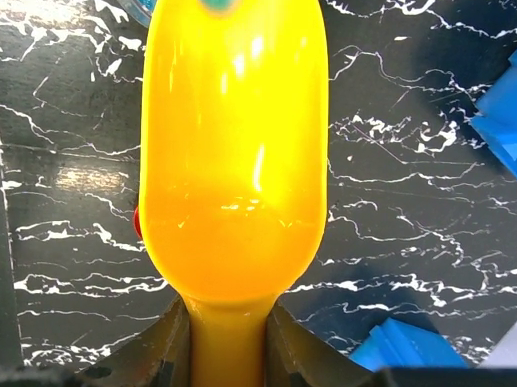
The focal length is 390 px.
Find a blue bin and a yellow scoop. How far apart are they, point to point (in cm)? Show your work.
Blue bin: at (511, 124), depth ≈ 31.2 cm
Yellow scoop: at (235, 101), depth ≈ 10.8 cm
Difference in the image plane ≈ 23.1 cm
Depth difference = 31.2 - 10.8 = 20.4 cm
Total distance = sqrt(difference in the image plane^2 + depth difference^2) = sqrt(23.1^2 + 20.4^2) = 30.8 cm
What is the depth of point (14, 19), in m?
0.24
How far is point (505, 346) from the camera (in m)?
0.63
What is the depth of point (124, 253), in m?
0.37
